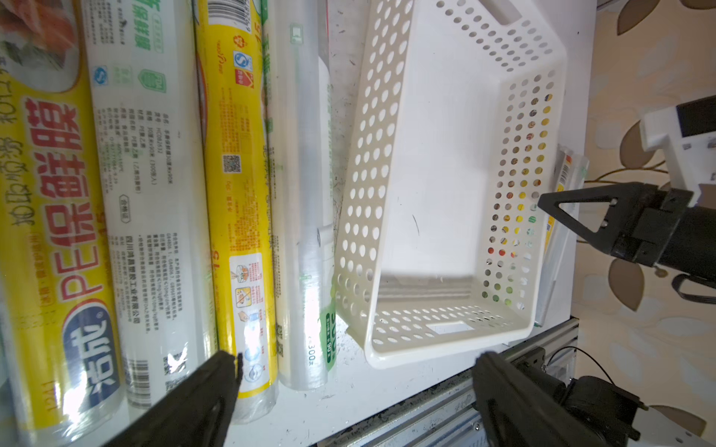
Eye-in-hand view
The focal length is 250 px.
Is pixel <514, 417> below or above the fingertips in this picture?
below
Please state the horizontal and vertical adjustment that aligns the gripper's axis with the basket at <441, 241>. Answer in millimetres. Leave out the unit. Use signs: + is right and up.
[110, -80]
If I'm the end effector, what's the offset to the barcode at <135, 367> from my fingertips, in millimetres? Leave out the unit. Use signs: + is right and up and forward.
[-122, -40, 26]
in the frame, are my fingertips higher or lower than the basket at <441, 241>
lower
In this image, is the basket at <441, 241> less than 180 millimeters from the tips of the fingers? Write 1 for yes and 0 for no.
0
